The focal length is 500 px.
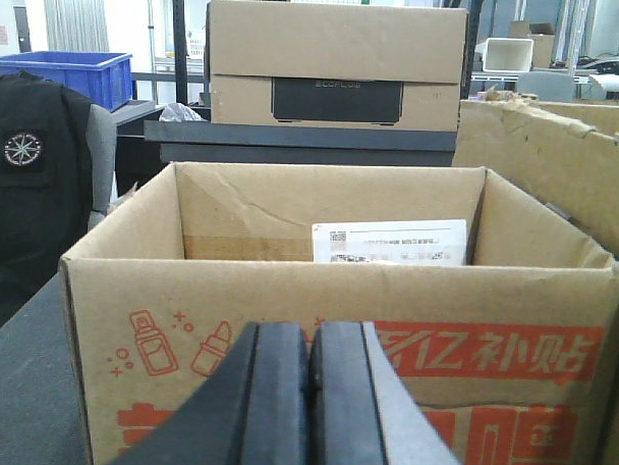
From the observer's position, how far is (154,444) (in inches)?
2.68

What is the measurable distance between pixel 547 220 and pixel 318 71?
72.3 centimetres

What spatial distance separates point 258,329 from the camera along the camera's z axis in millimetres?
98

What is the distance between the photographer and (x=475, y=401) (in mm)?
219

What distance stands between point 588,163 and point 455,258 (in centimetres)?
12.2

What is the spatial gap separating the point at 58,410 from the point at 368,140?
66.4cm

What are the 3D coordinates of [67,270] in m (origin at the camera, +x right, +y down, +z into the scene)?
(-0.094, 0.015, 0.196)

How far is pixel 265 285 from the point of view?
197mm

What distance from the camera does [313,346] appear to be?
0.315 ft

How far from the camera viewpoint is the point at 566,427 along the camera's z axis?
22.5 centimetres

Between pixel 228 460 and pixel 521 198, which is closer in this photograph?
pixel 228 460

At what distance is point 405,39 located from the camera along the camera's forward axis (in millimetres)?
901

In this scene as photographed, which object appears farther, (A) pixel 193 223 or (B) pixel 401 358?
(A) pixel 193 223

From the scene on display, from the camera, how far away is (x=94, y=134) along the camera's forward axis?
3.453 feet

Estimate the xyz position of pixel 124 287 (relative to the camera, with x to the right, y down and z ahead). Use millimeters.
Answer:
(-72, 21, 196)

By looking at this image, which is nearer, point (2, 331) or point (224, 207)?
point (224, 207)

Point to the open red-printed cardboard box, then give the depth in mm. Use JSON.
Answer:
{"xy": [332, 295], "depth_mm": 200}

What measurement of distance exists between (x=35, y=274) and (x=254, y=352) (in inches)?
42.72
